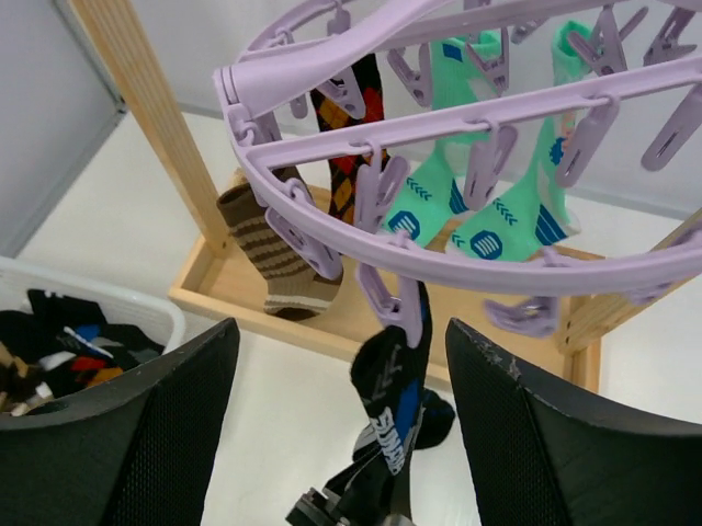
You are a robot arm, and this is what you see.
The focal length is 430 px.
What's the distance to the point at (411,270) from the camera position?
approximately 178 mm

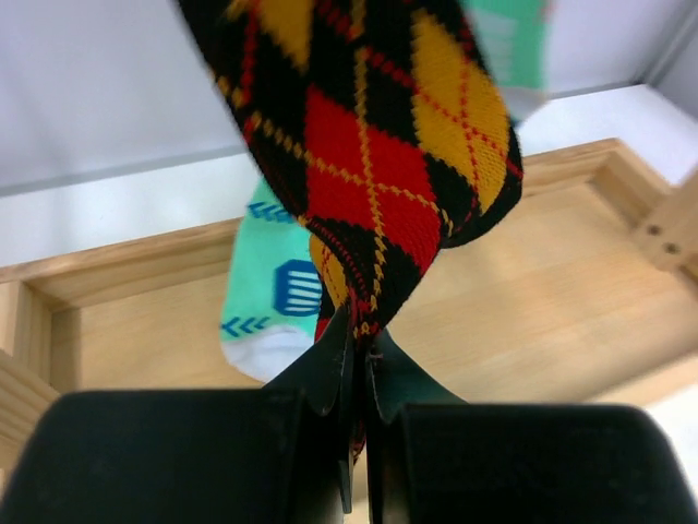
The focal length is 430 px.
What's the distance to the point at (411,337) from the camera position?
approximately 339 mm

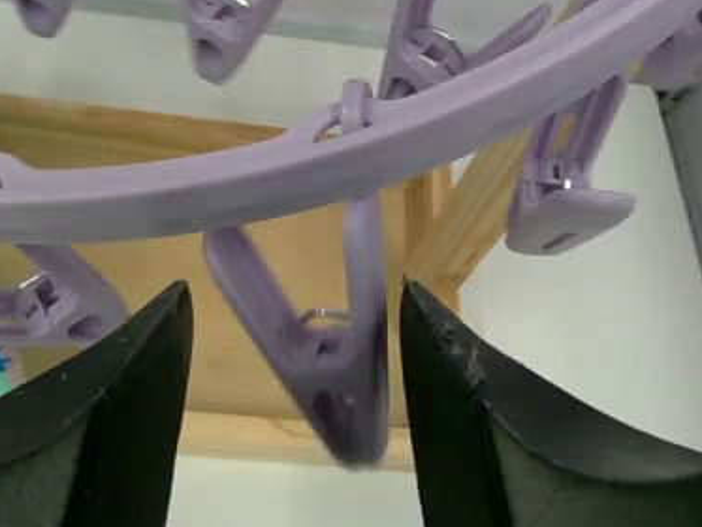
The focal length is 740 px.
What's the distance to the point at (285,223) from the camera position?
approximately 577 mm

